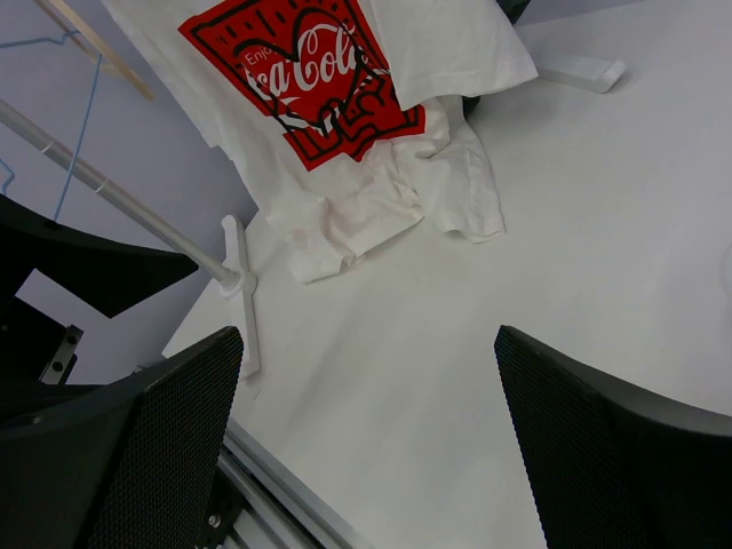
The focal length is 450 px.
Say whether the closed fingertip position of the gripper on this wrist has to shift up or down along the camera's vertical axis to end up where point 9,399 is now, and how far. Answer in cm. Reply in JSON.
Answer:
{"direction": "down", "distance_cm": 2.8}

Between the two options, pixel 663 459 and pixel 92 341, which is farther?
pixel 92 341

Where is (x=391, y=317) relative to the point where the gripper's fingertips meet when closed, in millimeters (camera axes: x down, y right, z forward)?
(24, 26, 369)

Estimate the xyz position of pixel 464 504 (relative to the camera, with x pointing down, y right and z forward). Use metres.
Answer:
(0.186, 0.078, 0.367)

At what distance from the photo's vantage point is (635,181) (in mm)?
436

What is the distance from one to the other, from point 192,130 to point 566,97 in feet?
1.93

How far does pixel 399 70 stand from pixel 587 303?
0.995ft

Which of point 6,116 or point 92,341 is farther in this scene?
point 92,341

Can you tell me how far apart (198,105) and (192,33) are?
0.10m

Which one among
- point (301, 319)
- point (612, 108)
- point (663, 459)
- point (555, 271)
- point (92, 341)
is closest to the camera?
point (663, 459)

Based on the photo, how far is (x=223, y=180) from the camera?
32.31 inches

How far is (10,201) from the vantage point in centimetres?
24.6

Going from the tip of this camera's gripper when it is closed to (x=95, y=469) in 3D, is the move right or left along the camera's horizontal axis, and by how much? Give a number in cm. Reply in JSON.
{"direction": "left", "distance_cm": 4.3}

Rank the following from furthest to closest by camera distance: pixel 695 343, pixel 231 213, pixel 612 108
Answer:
pixel 231 213 → pixel 612 108 → pixel 695 343

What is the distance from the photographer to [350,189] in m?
0.68

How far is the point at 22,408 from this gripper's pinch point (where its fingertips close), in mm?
140

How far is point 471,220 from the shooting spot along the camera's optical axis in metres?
0.51

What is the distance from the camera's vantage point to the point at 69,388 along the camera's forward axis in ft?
0.60

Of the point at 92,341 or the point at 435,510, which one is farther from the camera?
the point at 92,341

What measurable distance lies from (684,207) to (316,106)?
440 millimetres

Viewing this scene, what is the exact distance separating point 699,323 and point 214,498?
1.639 feet

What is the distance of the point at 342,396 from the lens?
0.50 m

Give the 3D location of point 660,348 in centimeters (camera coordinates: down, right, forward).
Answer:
(5.4, 22.7, 34.7)

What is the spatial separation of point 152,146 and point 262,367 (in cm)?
41.4

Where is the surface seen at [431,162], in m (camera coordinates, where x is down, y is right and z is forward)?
(-0.140, 0.073, 0.538)

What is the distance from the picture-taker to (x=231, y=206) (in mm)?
843

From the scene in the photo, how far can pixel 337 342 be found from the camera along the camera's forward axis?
544mm
